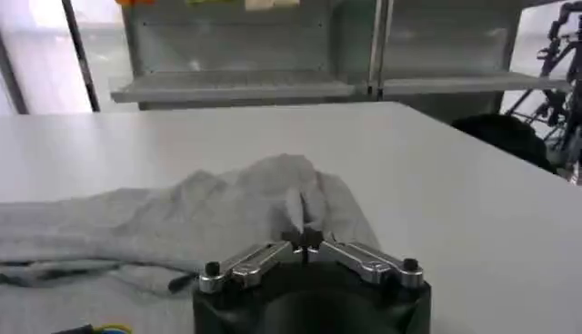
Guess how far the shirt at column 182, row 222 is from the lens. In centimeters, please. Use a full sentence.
The shirt at column 182, row 222 lies at roughly 24.6 cm from the camera.
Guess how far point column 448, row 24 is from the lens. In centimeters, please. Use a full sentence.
Point column 448, row 24 lies at roughly 150.7 cm from the camera.
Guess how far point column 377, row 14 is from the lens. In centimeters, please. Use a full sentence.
Point column 377, row 14 lies at roughly 97.7 cm from the camera.
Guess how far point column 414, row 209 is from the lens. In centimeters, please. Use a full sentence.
Point column 414, row 209 lies at roughly 26.9 cm from the camera.
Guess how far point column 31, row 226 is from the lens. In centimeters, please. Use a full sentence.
Point column 31, row 226 lies at roughly 23.9 cm from the camera.
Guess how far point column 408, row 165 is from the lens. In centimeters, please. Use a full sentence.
Point column 408, row 165 lies at roughly 35.4 cm from the camera.
